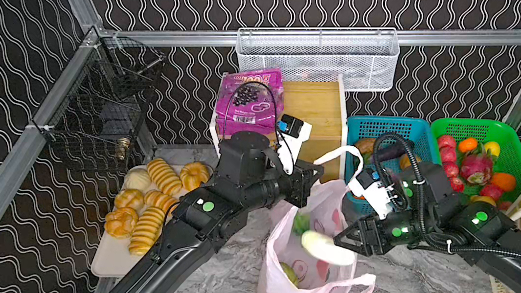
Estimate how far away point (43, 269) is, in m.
0.767
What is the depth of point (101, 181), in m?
0.994
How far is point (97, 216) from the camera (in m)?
0.975
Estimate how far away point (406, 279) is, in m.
0.940
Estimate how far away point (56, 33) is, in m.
0.817
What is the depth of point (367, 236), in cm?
62.0
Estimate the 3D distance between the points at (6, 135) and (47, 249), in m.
0.251
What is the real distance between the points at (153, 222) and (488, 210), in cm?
83.5
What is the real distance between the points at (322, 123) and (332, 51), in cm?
22.7
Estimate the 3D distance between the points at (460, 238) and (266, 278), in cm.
36.7
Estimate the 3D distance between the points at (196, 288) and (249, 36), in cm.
65.2
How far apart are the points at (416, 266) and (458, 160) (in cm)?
40.9
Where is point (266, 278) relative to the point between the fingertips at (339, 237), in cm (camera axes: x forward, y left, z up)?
0.6, 14.1, -7.8
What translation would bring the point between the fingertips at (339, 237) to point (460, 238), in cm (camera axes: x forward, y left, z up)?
-19.3, -14.8, 2.7
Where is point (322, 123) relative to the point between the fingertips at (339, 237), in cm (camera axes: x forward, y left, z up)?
11.9, 2.8, 23.8
